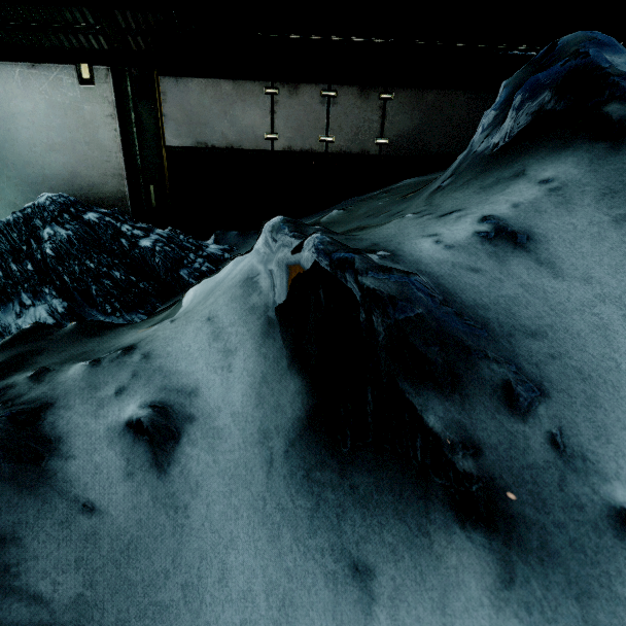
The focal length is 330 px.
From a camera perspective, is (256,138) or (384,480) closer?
(384,480)

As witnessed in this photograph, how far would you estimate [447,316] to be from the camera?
3.04 ft

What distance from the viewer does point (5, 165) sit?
128 inches

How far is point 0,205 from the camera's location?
11.1 feet

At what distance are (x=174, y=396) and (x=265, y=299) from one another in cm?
51

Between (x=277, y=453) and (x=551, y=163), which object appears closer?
(x=277, y=453)

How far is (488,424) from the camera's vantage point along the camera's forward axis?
0.82 meters

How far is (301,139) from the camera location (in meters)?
3.21

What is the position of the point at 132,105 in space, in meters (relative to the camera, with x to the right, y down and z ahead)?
(-1.69, -1.94, 3.10)

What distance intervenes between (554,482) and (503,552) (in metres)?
0.20

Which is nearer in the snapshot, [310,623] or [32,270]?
[310,623]

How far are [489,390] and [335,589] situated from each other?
646 millimetres

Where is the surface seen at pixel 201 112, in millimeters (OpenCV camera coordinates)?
(-1056, -1884, 3124)

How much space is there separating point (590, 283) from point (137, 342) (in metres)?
1.74

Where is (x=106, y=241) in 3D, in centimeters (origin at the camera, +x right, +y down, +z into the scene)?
(-160, -55, 255)

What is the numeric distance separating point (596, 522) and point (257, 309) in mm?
1154

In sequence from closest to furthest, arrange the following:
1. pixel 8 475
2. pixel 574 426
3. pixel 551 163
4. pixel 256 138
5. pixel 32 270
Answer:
pixel 574 426
pixel 8 475
pixel 551 163
pixel 32 270
pixel 256 138

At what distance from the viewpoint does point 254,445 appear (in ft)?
3.56

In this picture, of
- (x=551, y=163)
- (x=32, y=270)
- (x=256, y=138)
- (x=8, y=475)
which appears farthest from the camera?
(x=256, y=138)

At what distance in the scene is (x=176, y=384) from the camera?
1.27 meters

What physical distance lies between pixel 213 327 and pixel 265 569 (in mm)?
882

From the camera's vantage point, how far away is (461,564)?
771 mm

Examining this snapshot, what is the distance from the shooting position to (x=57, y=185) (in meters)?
3.33
